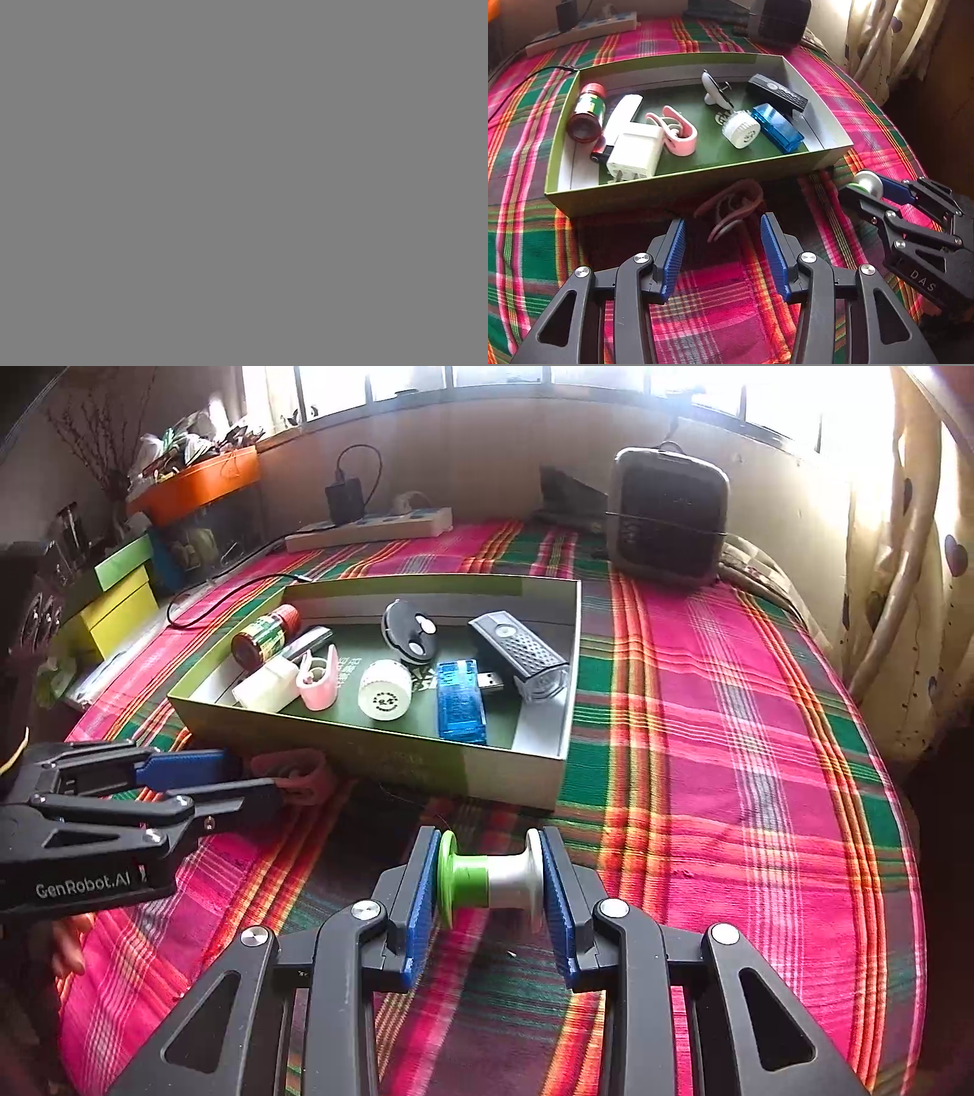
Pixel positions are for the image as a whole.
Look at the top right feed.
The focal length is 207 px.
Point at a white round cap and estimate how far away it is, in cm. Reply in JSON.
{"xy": [743, 130], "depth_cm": 15.6}
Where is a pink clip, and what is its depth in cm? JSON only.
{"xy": [753, 196], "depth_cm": 13.7}
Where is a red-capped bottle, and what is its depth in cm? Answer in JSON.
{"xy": [588, 112], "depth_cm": 13.0}
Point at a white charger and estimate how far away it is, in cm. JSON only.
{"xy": [635, 152], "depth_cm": 13.2}
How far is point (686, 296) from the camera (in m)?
0.106
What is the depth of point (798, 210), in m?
0.154
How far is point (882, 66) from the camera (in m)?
0.421
